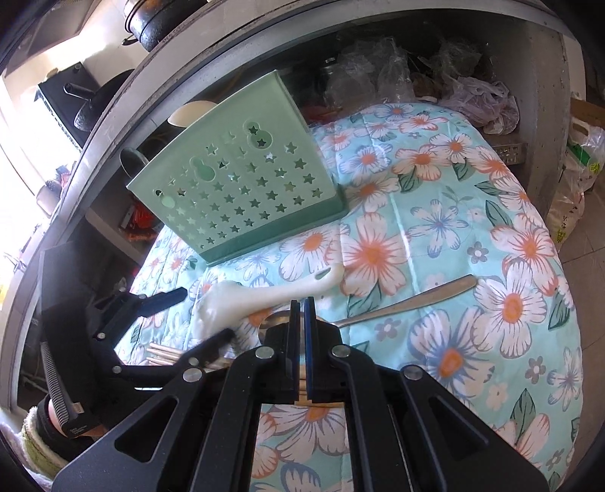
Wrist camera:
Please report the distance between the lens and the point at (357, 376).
Close to 6.4 centimeters.
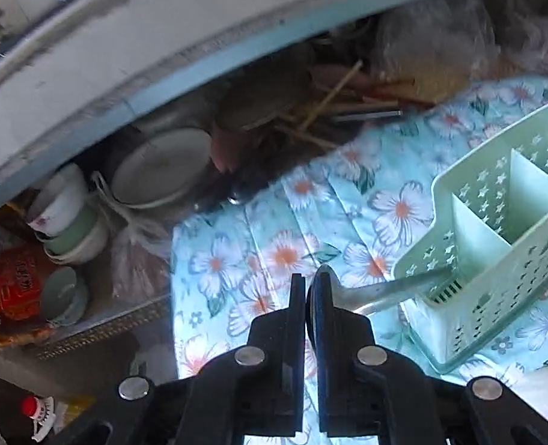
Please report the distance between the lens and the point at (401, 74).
Close to 50.1 centimeters.
